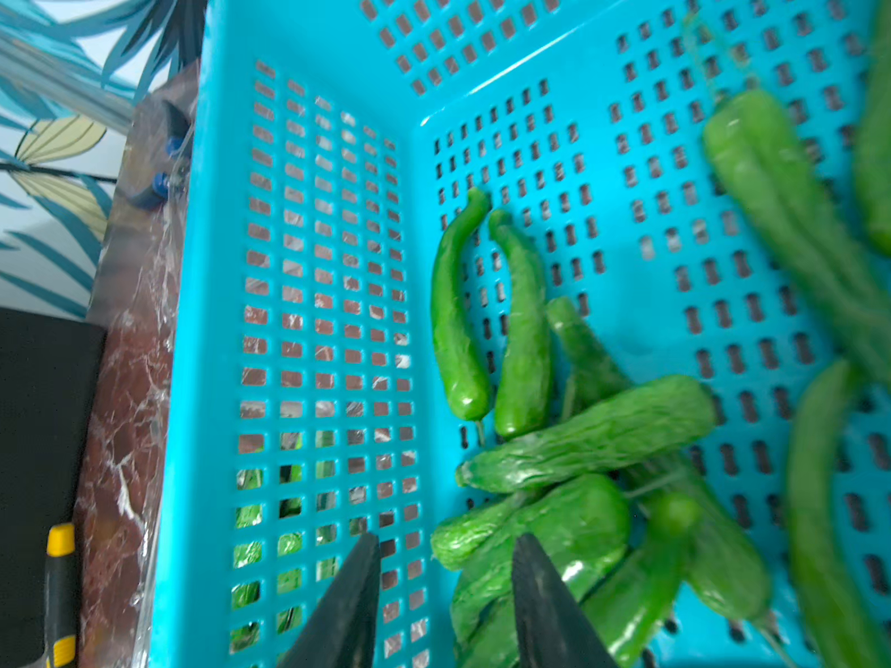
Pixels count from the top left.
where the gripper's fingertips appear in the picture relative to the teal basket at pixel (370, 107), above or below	below
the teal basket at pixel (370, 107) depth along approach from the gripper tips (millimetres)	184
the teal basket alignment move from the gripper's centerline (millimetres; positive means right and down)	(-43, -99)
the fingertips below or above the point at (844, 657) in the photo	above
